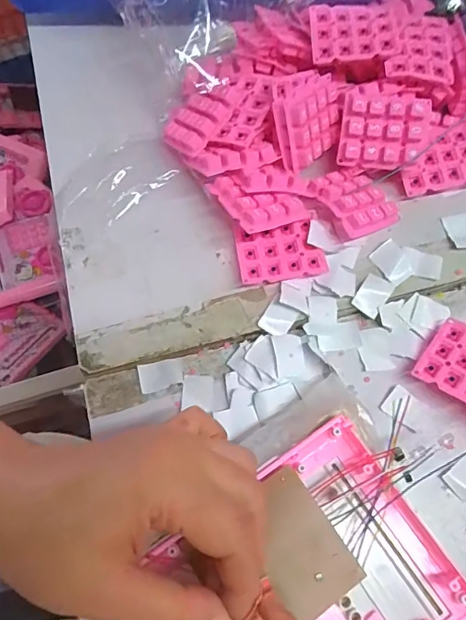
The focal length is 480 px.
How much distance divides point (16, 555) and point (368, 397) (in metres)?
0.222

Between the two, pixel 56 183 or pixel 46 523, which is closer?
pixel 46 523

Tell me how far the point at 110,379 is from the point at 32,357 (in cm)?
40.6

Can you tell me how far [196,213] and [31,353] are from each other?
1.419 feet

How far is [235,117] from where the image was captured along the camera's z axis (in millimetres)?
340

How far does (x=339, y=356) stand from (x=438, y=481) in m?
0.098

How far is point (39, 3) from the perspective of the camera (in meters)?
0.411

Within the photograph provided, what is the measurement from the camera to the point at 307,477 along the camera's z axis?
10.73 inches

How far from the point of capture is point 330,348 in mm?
328

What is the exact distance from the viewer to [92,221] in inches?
13.93

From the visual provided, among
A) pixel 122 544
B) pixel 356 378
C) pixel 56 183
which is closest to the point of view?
pixel 122 544

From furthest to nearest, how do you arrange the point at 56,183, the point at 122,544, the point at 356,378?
the point at 56,183 → the point at 356,378 → the point at 122,544

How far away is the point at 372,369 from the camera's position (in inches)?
12.76

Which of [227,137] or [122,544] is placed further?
[227,137]

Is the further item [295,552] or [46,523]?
[295,552]

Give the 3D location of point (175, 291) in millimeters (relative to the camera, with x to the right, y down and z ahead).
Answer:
(-41, -13, 336)

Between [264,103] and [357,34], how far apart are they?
83mm

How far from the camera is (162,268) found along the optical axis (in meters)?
0.343

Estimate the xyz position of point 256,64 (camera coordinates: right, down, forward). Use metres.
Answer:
(0.018, -0.185, 0.360)

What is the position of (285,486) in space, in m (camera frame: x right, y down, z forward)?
(0.029, 0.098, 0.264)

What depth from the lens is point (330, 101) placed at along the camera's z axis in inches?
13.39

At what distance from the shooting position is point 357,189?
33.9 centimetres

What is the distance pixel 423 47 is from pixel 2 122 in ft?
3.079
